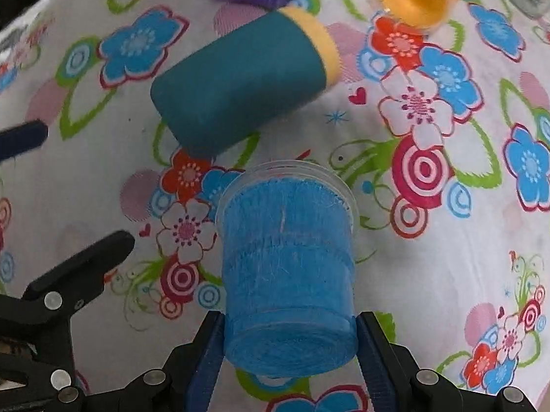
Prompt: Is the breadth of the light blue cup smaller than 40 mm?
Response: no

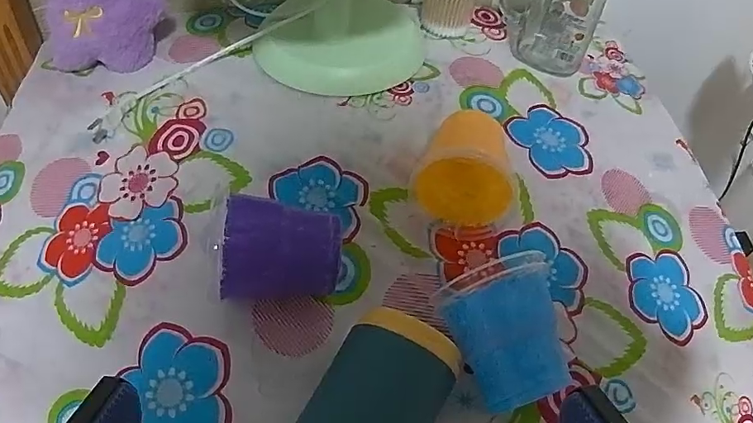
Prompt: Is the breadth of the purple cup at (278, 249) smaller than 100 mm?
Response: yes

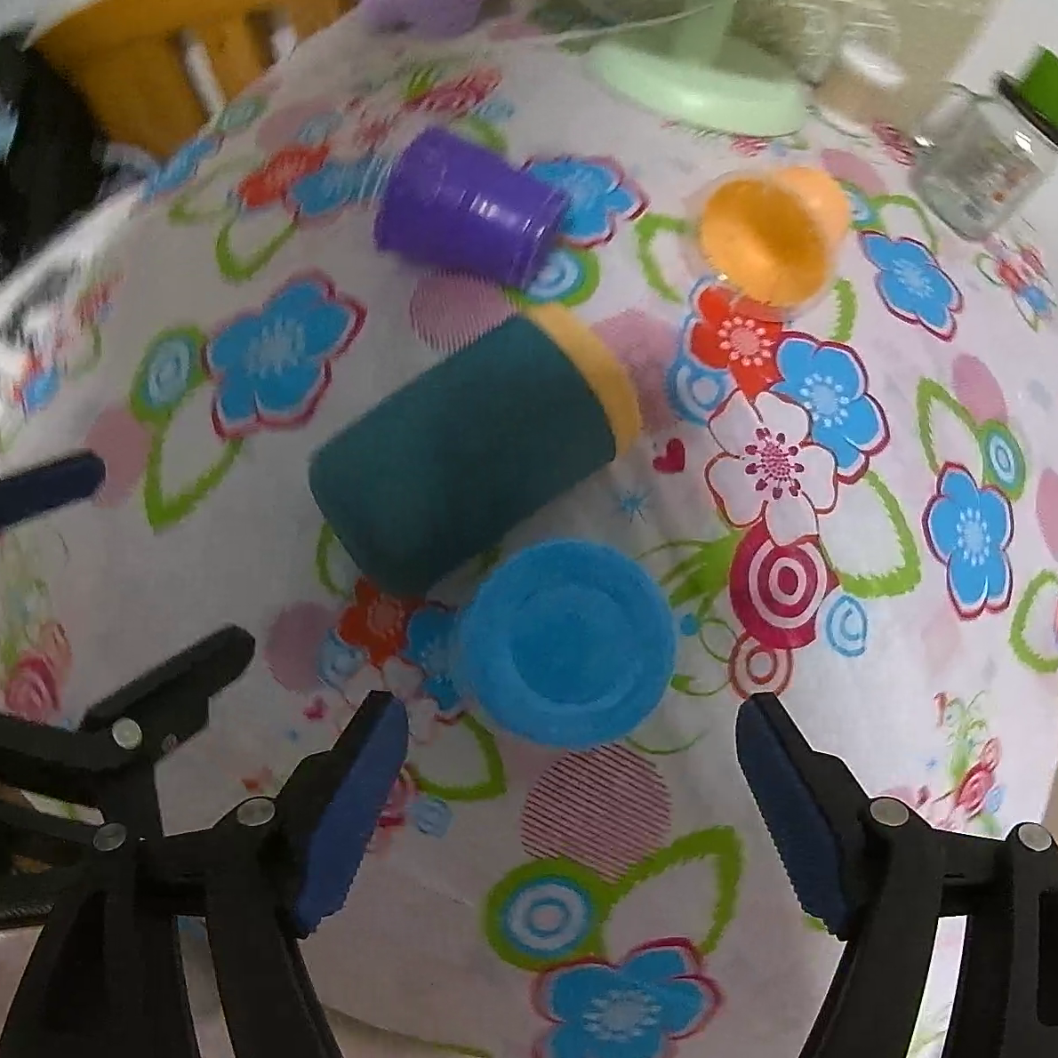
Prompt: Is the breadth of the blue cup smaller than 100 mm?
Response: yes

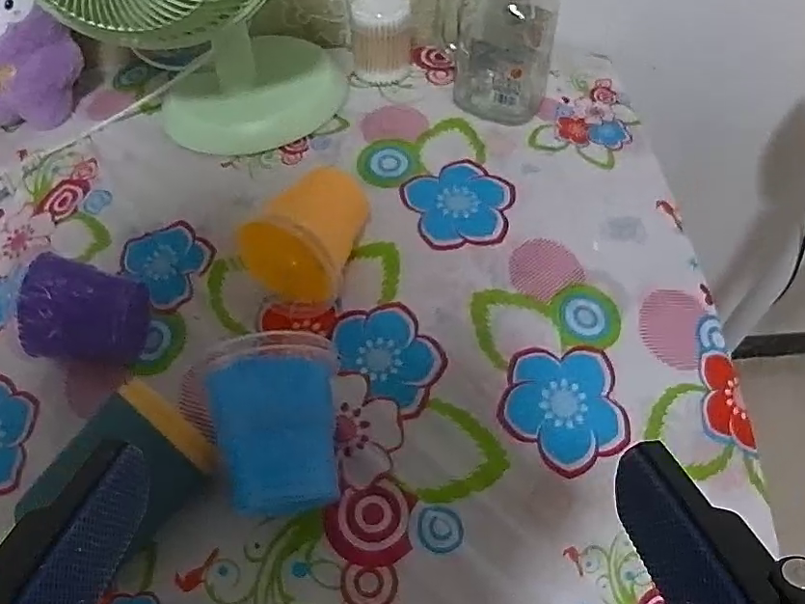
Prompt: Is the breadth of the orange cup at (302, 240) smaller than 34 mm?
Response: no

